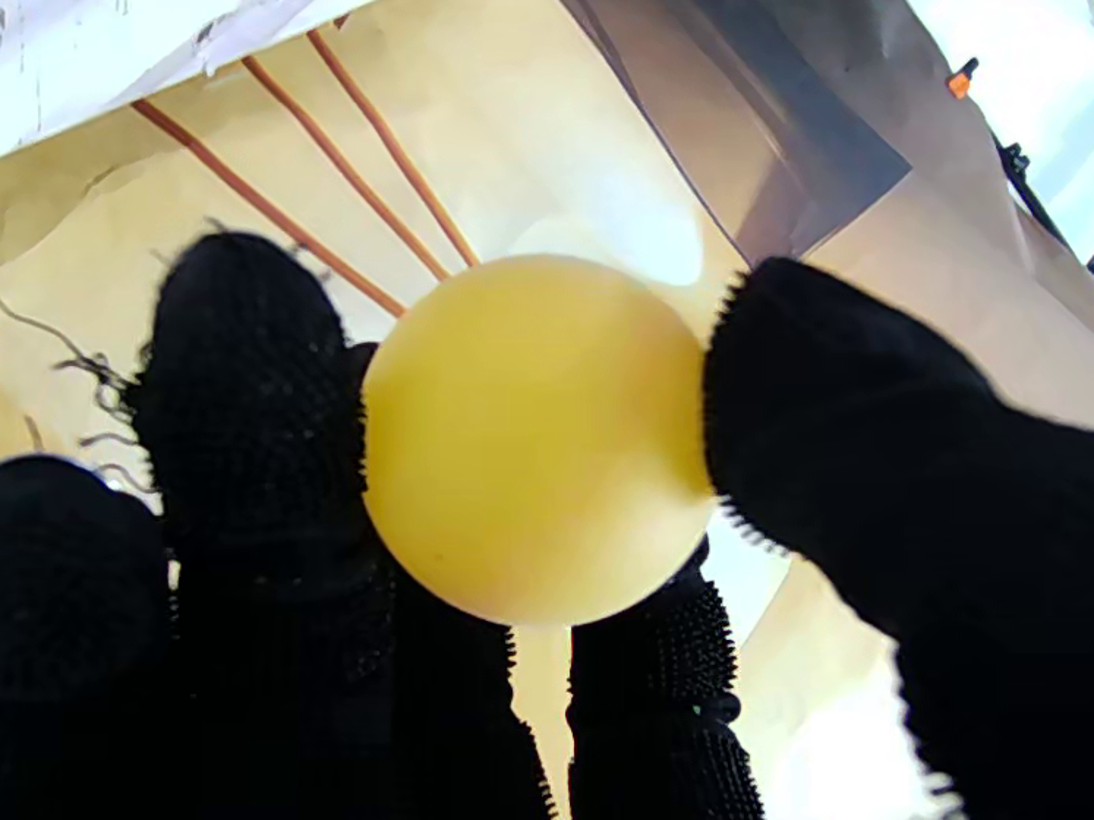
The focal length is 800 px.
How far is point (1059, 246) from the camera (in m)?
1.048
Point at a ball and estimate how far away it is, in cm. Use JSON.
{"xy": [538, 483], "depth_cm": 9.1}
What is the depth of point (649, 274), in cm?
70.9
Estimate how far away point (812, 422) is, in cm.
7.1
